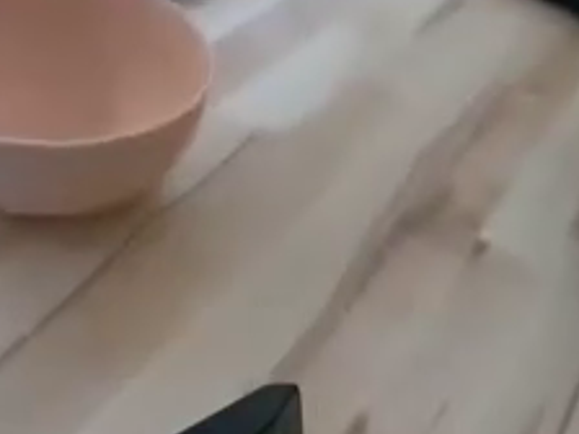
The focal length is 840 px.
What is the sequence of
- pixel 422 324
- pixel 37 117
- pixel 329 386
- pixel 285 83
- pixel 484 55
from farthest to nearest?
1. pixel 484 55
2. pixel 285 83
3. pixel 37 117
4. pixel 422 324
5. pixel 329 386

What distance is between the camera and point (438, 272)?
44.6 cm

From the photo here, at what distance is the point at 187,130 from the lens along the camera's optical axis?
40.8 cm

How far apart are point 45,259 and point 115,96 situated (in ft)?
0.35

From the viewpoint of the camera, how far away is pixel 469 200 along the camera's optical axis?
495mm

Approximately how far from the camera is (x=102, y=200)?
41.2 centimetres

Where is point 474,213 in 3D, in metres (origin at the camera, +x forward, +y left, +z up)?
(0.487, -0.110, 0.003)

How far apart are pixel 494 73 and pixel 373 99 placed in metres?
0.11

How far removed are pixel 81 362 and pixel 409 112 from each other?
0.903ft

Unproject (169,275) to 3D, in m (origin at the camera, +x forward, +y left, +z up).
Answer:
(0.422, 0.055, -0.029)

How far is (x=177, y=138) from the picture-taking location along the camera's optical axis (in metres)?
0.41

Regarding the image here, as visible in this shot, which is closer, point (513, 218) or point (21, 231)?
point (21, 231)

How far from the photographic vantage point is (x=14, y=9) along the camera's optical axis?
467mm

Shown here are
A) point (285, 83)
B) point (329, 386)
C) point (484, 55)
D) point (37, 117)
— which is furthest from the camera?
point (484, 55)

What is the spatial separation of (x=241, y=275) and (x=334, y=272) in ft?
0.15

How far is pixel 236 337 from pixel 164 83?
0.14m

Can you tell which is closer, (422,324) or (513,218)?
(422,324)

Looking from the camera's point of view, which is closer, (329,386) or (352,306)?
(329,386)

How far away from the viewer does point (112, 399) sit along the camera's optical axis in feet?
1.20

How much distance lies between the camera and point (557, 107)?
588 mm

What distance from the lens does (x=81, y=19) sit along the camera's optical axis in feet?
1.56

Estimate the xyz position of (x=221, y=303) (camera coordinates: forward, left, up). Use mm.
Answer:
(413, 30, -42)

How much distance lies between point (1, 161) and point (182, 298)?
0.321 ft
